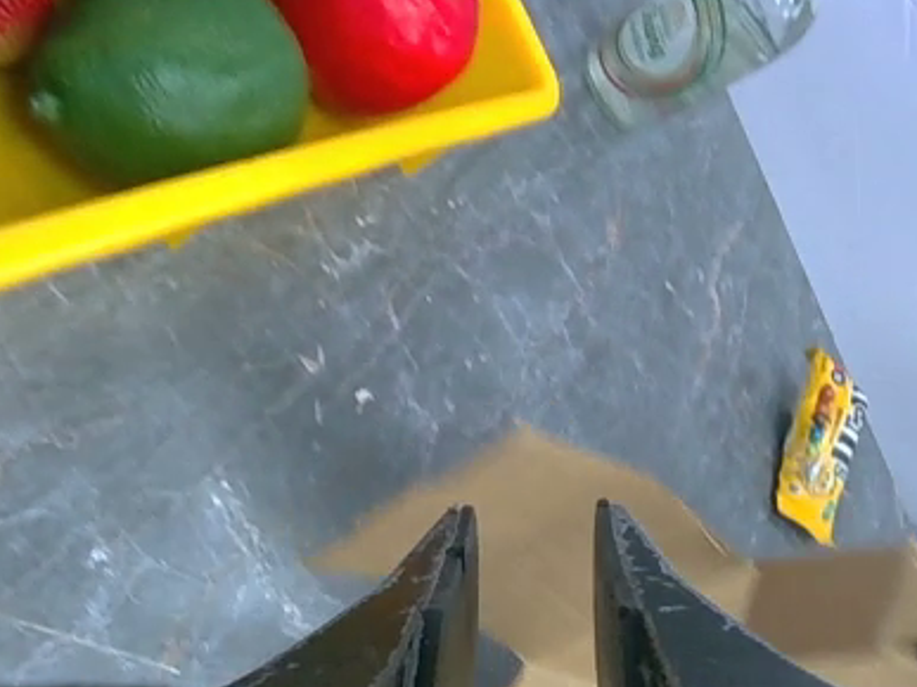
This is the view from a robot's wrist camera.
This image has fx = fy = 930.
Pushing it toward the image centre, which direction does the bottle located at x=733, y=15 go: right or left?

left

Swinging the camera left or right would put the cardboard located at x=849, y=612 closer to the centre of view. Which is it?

right

